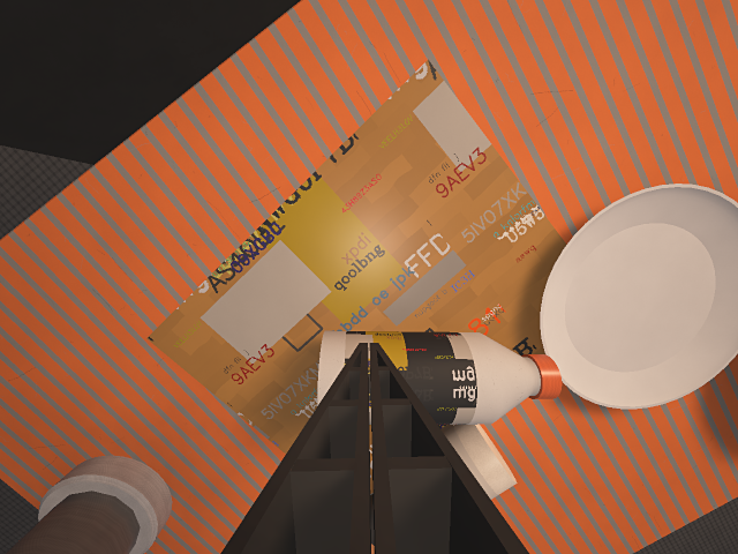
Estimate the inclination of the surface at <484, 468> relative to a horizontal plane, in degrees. 27
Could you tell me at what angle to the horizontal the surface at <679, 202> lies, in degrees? 23
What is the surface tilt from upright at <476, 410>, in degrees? 80
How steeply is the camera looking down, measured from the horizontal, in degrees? 78
